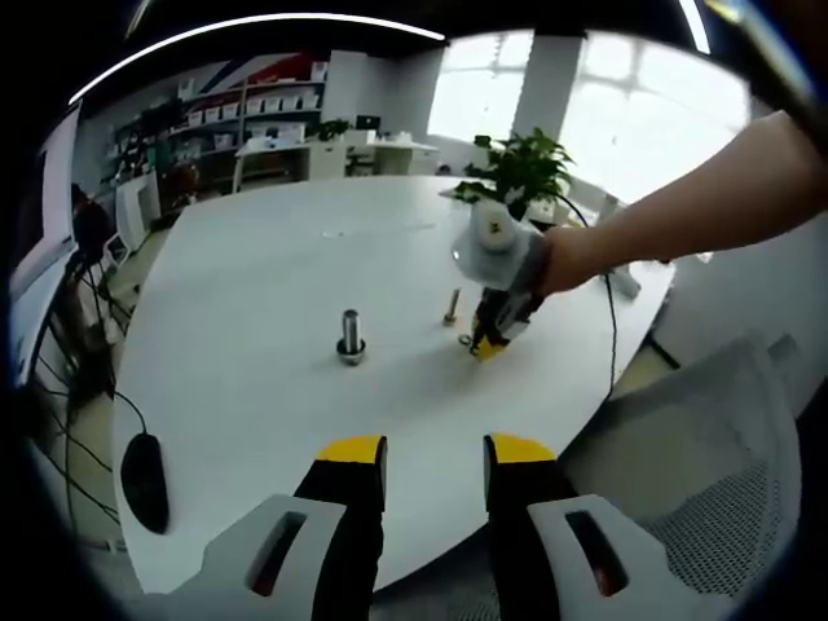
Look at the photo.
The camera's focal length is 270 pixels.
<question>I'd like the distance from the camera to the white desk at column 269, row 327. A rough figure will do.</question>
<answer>13 inches.</answer>
